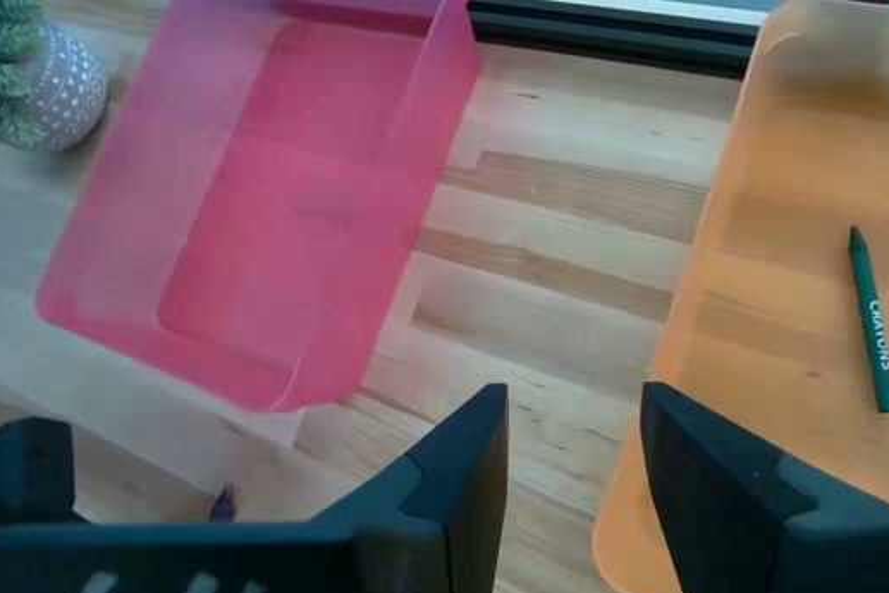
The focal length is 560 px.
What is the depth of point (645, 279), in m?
0.295
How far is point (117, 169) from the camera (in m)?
0.331
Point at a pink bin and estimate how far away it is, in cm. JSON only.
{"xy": [296, 191], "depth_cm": 36.3}
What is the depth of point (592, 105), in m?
0.324
